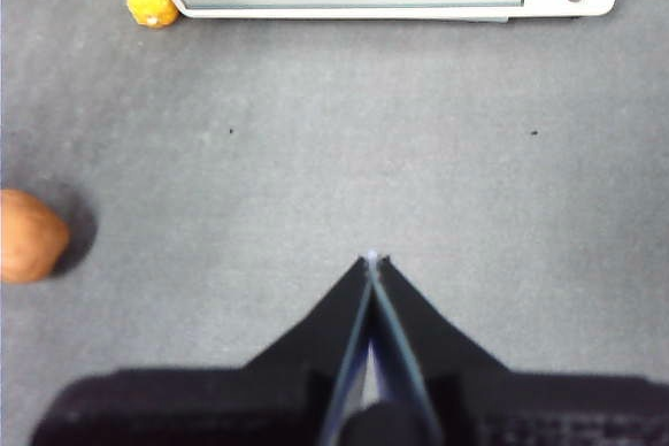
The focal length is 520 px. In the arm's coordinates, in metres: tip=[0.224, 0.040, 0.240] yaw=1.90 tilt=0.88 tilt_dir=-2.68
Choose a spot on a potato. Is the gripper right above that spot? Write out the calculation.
Potato: pixel (24, 235)
Where the gripper would land: (426, 379)
Offset right in the picture ≈ -0.284 m
Offset up in the picture ≈ 0.095 m
Picture right, in the arm's axes = (cos(yaw), sin(yaw)) = (cos(1.90), sin(1.90)) = (-0.323, 0.946)
Picture up, in the arm's axes = (-sin(yaw), cos(yaw)) = (-0.946, -0.323)
Move = offset right · picture right + offset up · picture up = -0.284 · (-0.323, 0.946) + 0.095 · (-0.946, -0.323) = (0.002, -0.299) m
New position = tip + move = (0.224, 0.040) + (0.002, -0.299) = (0.226, -0.259) m
Length of the move = √(0.002² + (-0.299)²) = 0.299 m
Lined up (within 0.02 m)? 0.299 ≥ 0.02, so no
